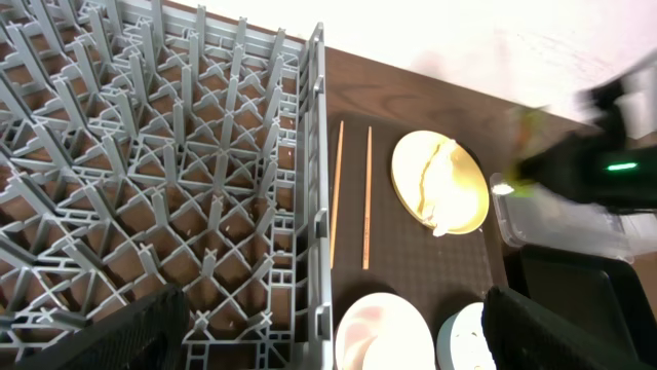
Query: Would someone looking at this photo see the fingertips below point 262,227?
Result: yes
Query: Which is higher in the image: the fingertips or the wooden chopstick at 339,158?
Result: the wooden chopstick at 339,158
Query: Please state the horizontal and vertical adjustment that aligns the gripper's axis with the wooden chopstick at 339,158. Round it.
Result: 1cm to the right, 11cm down
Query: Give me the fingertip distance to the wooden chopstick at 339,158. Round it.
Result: 41cm
